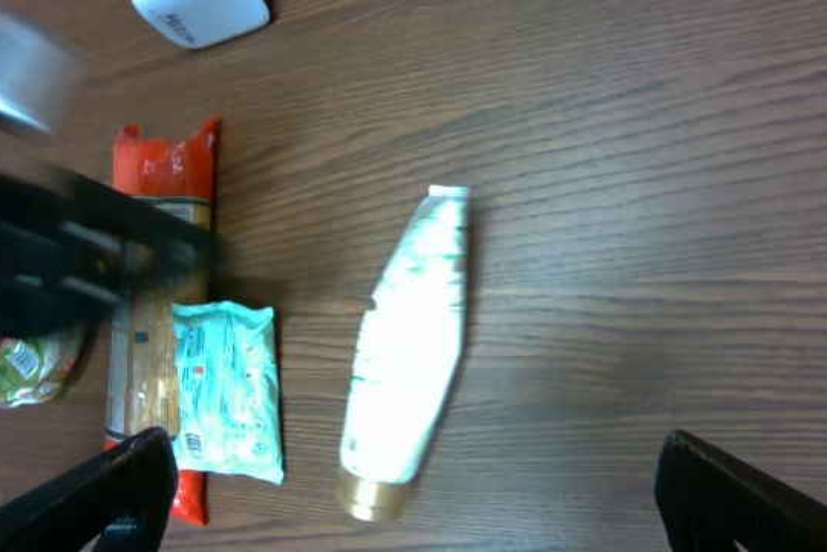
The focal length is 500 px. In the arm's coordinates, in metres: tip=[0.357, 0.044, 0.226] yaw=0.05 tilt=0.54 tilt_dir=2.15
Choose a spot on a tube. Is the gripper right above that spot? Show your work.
Tube: pixel (409, 342)
Going straight down, the gripper lands at: (521, 339)
Offset right in the image ≈ -0.065 m
Offset up in the image ≈ -0.001 m
Image right, in the arm's axes = (cos(yaw), sin(yaw)) = (cos(0.05), sin(0.05)) = (0.999, 0.050)
Image up, in the arm's axes = (-sin(yaw), cos(yaw)) = (-0.050, 0.999)
Move = offset right × image right + offset up × image up = -0.065 × (0.999, 0.050) + (-0.001) × (-0.050, 0.999) = (-0.065, -0.004) m
Target = tip + move = (0.357, 0.044) + (-0.065, -0.004) = (0.292, 0.040) m
Length of the move = √((-0.065)² + (-0.004)²) = 0.065 m
Lined up (within 0.02 m)? 0.065 ≥ 0.02, so no
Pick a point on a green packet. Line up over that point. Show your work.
Green packet: pixel (25, 376)
Going straight down, the gripper lands at: (521, 339)
Offset right in the image ≈ -0.396 m
Offset up in the image ≈ -0.042 m
Image right, in the arm's axes = (cos(yaw), sin(yaw)) = (cos(0.05), sin(0.05)) = (0.999, 0.050)
Image up, in the arm's axes = (-sin(yaw), cos(yaw)) = (-0.050, 0.999)
Move = offset right × image right + offset up × image up = -0.396 × (0.999, 0.050) + (-0.042) × (-0.050, 0.999) = (-0.394, -0.062) m
Target = tip + move = (0.357, 0.044) + (-0.394, -0.062) = (-0.037, -0.018) m
Length of the move = √((-0.394)² + (-0.062)²) = 0.399 m
Lined up before the move (within 0.02 m)? 0.399 ≥ 0.02, so no
